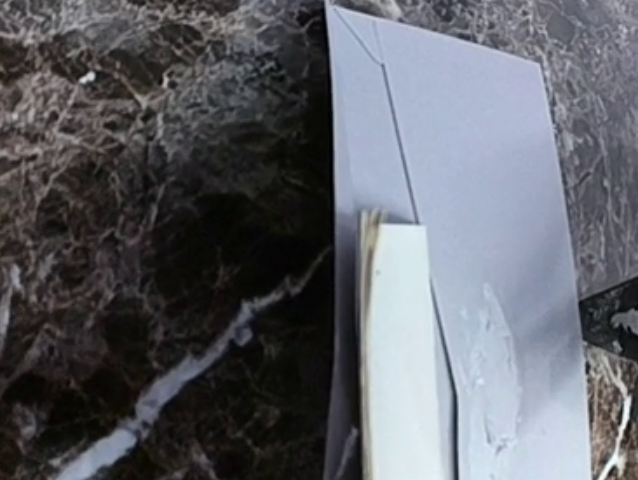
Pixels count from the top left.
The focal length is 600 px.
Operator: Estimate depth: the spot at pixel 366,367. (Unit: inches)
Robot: Measured from the camera, the spot at pixel 366,367 is 5.5 inches away.
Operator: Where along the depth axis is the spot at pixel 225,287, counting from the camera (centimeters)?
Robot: The estimated depth of the spot at pixel 225,287 from the camera is 12.4 centimeters.
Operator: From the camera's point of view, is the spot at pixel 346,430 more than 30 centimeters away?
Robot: No
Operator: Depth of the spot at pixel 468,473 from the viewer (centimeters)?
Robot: The range from the camera to the spot at pixel 468,473 is 16.8 centimeters.
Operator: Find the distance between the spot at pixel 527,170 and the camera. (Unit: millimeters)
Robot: The spot at pixel 527,170 sits 206 millimeters from the camera.
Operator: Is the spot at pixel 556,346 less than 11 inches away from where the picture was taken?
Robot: Yes
